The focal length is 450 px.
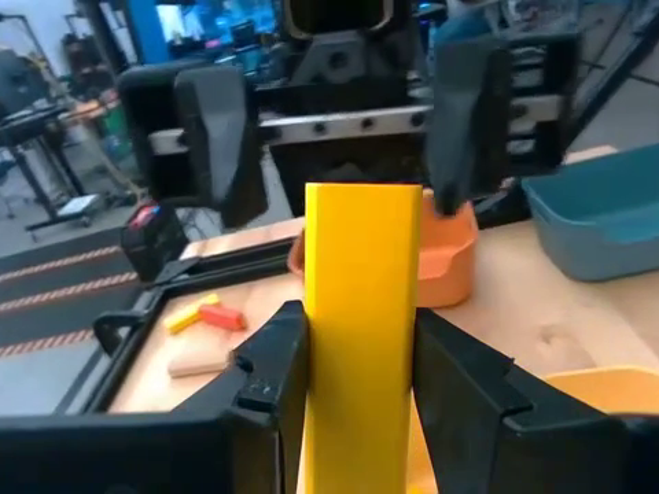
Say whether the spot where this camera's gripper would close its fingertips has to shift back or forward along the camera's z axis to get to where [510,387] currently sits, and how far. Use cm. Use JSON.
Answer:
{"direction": "back", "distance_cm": 4.2}

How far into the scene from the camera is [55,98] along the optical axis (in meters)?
3.981

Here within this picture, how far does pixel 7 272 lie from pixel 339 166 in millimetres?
4207

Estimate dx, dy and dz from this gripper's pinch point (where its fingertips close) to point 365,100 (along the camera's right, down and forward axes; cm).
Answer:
(0.6, -8.2, 8.0)

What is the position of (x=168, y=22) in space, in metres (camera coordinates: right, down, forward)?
(-0.423, -0.589, 1.164)

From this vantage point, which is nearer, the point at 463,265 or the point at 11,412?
the point at 463,265

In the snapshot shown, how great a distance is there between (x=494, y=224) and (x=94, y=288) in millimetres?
2798

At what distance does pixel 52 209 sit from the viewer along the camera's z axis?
13.612 feet

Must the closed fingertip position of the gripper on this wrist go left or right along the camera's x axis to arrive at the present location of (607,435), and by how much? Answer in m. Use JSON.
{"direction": "right", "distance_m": 0.017}

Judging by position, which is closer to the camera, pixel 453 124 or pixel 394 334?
pixel 394 334

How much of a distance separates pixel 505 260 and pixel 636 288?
13.7cm

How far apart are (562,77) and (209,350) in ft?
1.516

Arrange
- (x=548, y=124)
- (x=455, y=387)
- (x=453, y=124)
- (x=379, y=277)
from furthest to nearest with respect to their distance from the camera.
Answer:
(x=548, y=124) → (x=453, y=124) → (x=379, y=277) → (x=455, y=387)

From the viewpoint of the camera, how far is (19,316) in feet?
9.029

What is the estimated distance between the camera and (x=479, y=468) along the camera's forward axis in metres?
0.067

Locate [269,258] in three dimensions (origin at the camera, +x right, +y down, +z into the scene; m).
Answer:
(-0.089, 0.018, 0.665)

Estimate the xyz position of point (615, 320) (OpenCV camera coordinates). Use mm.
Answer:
(268, 69, 413)

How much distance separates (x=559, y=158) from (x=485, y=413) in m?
0.153

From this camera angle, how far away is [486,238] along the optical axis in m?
0.590

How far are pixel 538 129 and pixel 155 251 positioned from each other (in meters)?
2.495

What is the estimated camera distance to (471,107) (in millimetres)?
153

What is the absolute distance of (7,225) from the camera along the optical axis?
469.8 cm

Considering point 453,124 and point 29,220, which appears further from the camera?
point 29,220

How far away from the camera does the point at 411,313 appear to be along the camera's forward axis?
0.096 m

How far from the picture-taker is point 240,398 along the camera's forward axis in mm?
62

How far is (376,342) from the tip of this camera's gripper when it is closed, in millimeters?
13

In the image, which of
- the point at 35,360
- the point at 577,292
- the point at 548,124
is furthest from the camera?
the point at 35,360
